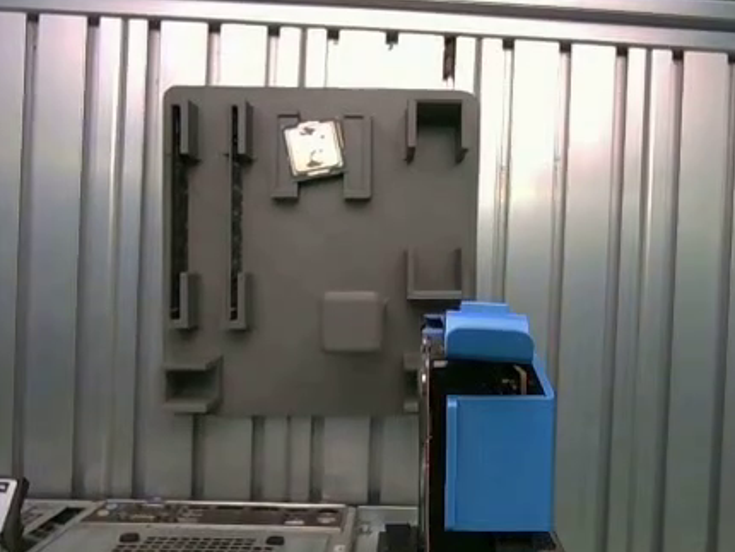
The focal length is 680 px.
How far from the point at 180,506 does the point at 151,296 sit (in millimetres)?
139

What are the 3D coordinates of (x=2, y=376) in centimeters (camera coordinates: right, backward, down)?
(-24.1, -47.0, 6.7)

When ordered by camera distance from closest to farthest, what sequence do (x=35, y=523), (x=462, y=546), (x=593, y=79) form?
(x=462, y=546) → (x=35, y=523) → (x=593, y=79)

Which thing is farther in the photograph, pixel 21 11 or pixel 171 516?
pixel 21 11

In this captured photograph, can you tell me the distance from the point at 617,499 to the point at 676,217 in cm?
20.0

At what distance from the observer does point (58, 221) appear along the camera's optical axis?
1.540 ft

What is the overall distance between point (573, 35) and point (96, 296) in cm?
36.7

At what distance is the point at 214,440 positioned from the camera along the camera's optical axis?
464mm

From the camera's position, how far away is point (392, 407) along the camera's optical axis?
17.78 inches

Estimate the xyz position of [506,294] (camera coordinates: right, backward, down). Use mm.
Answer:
(95, -454, 13)

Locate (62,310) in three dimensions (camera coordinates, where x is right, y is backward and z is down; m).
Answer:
(-0.202, -0.469, 0.023)

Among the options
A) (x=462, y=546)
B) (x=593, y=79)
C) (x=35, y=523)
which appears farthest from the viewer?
(x=593, y=79)

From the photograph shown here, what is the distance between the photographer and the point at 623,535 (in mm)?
448

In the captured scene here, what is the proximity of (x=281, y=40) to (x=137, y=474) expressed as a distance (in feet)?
1.01

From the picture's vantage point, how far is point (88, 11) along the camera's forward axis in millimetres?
470

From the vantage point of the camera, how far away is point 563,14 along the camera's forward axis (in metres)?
0.46

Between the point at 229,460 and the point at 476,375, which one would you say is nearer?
the point at 476,375

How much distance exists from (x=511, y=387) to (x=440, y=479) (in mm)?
23

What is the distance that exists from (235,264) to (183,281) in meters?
0.03

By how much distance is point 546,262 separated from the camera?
45.3 cm

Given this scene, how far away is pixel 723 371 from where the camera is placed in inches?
17.54

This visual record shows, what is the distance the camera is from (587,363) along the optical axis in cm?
45.1

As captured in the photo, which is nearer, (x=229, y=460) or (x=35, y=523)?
(x=35, y=523)
